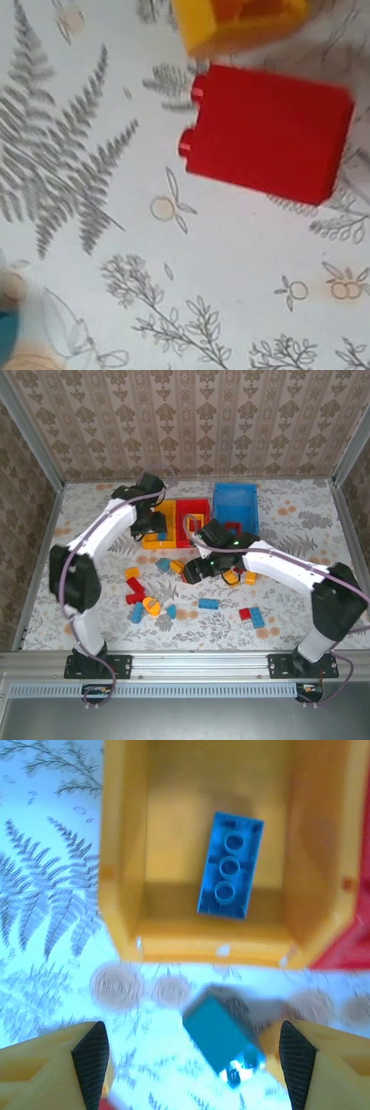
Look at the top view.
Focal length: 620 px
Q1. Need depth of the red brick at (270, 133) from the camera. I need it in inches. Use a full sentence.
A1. The red brick at (270, 133) has a depth from the camera of 6.5 inches.

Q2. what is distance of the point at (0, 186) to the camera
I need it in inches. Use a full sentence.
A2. Looking through the camera, the point at (0, 186) is about 9.0 inches away.

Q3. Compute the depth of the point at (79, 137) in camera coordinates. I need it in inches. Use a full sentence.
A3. The point at (79, 137) has a depth from the camera of 8.6 inches.

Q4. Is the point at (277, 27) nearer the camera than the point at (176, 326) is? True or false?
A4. true

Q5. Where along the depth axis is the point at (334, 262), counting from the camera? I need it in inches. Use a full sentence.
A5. From the look of it, the point at (334, 262) is 7.5 inches from the camera.

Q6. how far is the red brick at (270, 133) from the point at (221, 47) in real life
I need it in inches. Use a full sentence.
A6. A straight line from the point at (221, 47) to the red brick at (270, 133) would be 1.3 inches long.

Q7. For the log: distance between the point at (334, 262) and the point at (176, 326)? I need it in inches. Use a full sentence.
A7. The segment joining the point at (334, 262) and the point at (176, 326) has a length of 2.3 inches.

